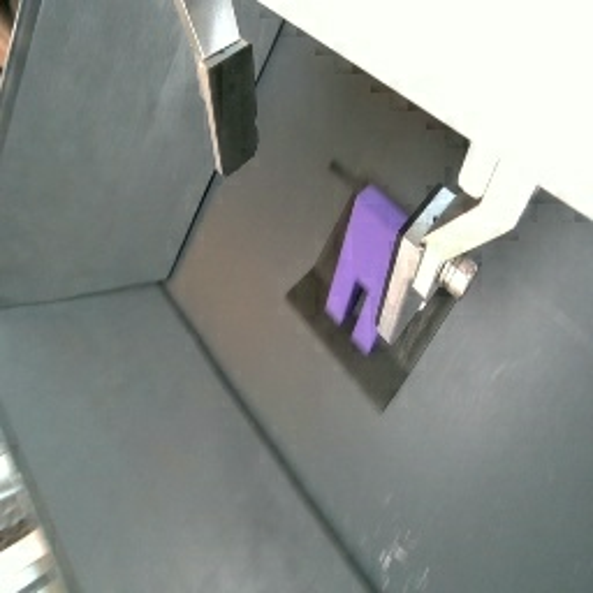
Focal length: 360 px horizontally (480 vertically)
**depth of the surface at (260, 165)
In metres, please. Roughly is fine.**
0.40 metres or so.

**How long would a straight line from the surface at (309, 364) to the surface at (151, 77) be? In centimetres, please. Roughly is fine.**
Just about 28 centimetres.

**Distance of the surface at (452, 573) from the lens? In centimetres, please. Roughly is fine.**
Close to 31 centimetres.

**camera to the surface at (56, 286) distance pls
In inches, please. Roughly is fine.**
I'd say 18 inches.

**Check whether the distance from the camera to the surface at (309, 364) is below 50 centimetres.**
yes

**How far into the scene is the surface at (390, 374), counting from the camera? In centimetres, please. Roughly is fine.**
I'd say 32 centimetres.

